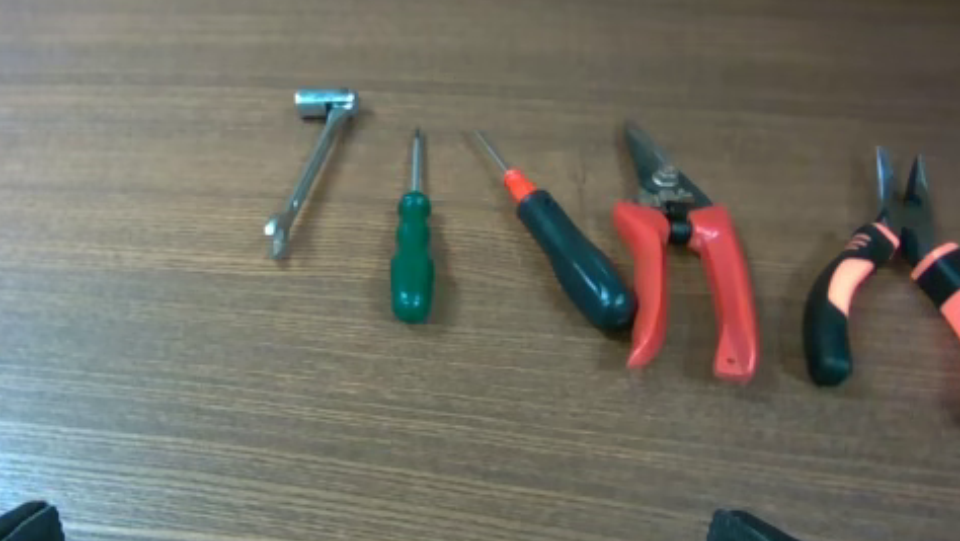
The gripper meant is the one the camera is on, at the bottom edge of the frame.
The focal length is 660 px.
fingertip approach offset of the green screwdriver (centimetres) = 18
camera range to the pliers at (902,229) (centimetres) = 29
hand lateral shift for the green screwdriver (centimetres) = right 1
the pliers at (902,229) horizontal offset from tool tip (centimetres) = right 23
